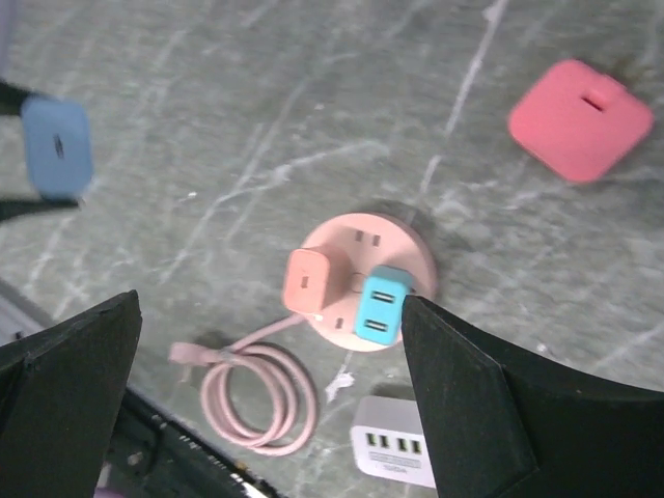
**Question:** If a divider is placed between the pink charger and the blue charger block located at (53,118), on which side of it in the image does the blue charger block located at (53,118) end up, left or right?
**Answer:** left

**Question:** Counting the pink charger and the blue charger block located at (53,118), how many lie further right in the image than the blue charger block located at (53,118): none or one?
**Answer:** one

